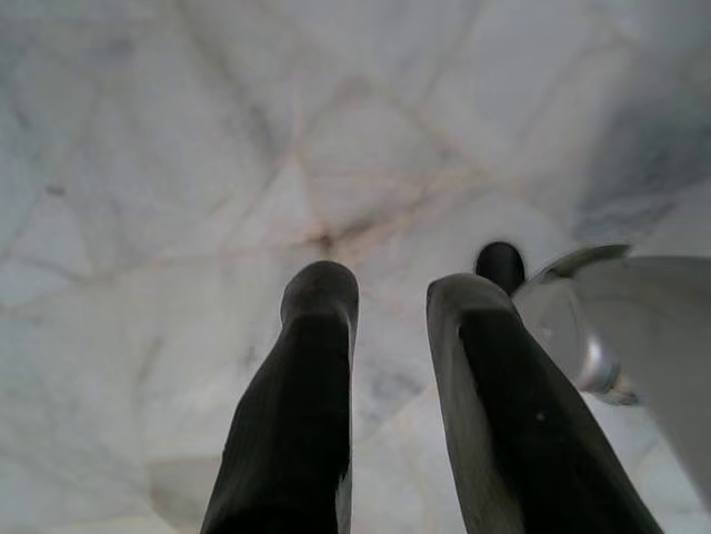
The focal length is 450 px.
The point at x=552, y=179 sits 0.615 metres from the camera.
The straight-line distance between the point at x=552, y=179 and the point at x=504, y=55 is 0.183 metres.
The extra depth of the point at x=70, y=33 over the point at x=411, y=378 is 0.132 metres.
The estimated distance from the point at x=287, y=216 to the point at x=70, y=33 is 0.541 metres.
The point at x=574, y=76 has a depth from the camera of 0.604 metres.
